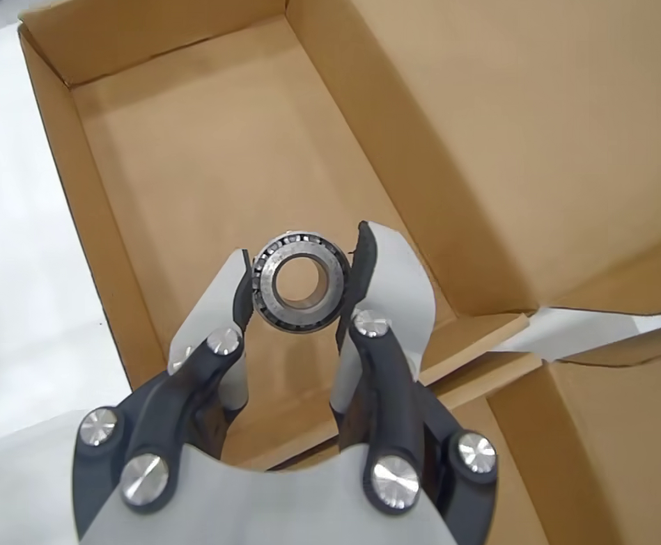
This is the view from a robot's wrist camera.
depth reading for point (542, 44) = 20 centimetres
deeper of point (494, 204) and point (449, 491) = Point (494, 204)
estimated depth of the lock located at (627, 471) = Lock not visible
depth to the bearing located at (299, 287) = 23 centimetres
